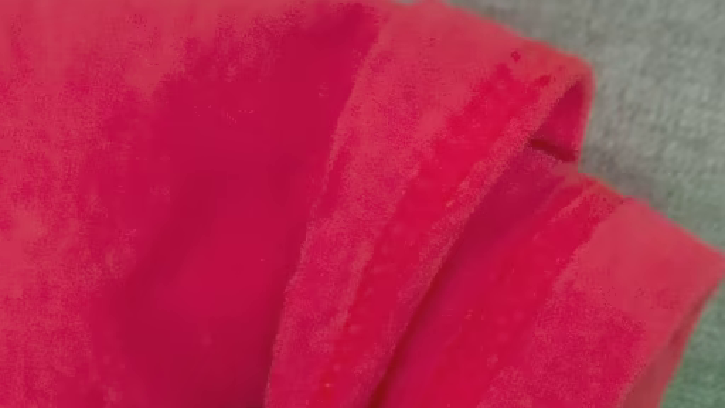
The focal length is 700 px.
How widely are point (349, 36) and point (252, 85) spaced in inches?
0.53

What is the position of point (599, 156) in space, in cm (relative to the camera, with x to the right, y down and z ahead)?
(3.0, -0.6, 9.0)

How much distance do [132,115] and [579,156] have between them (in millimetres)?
58

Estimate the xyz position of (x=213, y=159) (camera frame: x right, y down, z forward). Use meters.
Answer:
(-0.019, -0.005, 0.093)

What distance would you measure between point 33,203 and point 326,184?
43mm

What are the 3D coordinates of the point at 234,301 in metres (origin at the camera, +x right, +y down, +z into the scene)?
(-0.017, 0.013, 0.092)

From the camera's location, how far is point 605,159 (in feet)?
0.295

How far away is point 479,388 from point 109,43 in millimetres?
63

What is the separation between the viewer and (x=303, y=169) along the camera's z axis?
9.0 cm

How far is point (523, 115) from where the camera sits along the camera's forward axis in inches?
2.94

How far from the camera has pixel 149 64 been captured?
93 mm

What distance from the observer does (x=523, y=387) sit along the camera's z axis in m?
0.070

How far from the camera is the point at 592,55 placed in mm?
91

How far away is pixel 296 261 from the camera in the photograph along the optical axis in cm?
9.0

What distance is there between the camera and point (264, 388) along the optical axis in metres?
0.092

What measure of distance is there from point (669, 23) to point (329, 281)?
0.176ft

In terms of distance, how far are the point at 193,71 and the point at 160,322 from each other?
1.29 inches

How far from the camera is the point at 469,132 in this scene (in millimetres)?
75
